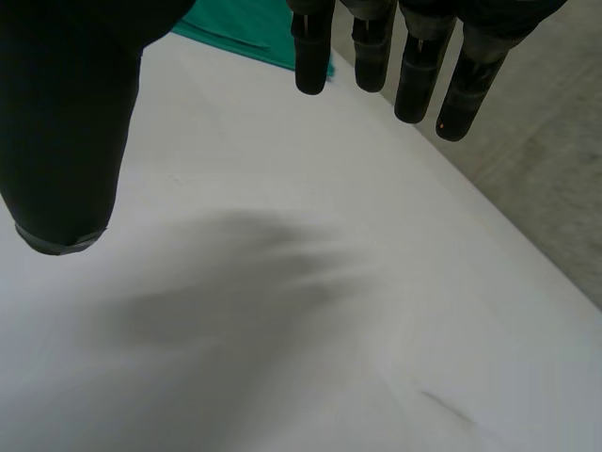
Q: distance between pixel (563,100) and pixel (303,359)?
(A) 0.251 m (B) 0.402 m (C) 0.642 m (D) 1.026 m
C
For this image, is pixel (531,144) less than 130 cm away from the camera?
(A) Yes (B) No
A
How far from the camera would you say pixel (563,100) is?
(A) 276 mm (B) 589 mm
B
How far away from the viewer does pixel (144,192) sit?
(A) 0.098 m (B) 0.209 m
B
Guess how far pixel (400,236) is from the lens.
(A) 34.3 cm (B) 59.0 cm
A
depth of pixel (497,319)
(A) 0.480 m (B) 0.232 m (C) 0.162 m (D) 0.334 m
D
